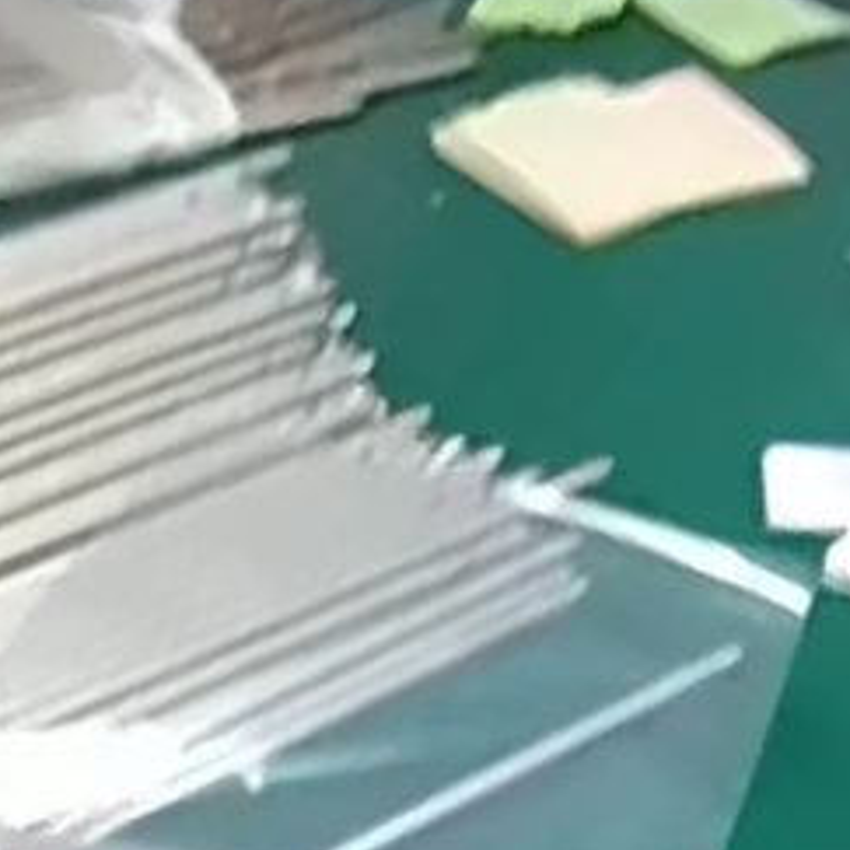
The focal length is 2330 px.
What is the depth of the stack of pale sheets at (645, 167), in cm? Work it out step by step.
Edges: (433, 129), (810, 174)
Actual size ~ 15.4 cm
Size in pixels = sqrt((810 - 433)**2 + (174 - 129)**2) = 380 px
Distance from the camera = focal length * actual size / size in pixels = 2330 * 15.4 / 380 = 94.4 cm
